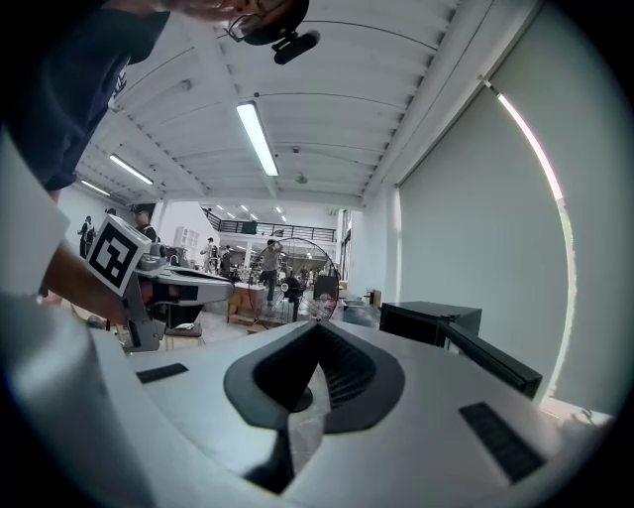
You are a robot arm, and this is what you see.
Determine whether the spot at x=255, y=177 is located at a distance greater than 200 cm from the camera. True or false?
true
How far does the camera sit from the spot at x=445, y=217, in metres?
It's 1.141 m away.
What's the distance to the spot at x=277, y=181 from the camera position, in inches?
I'd estimate 114.8 in.
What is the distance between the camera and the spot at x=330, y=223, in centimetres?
Close to 436.3 cm.
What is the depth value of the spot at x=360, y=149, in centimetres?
Around 191.1 cm.
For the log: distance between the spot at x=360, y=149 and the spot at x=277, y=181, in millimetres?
My estimate is 1784 mm.
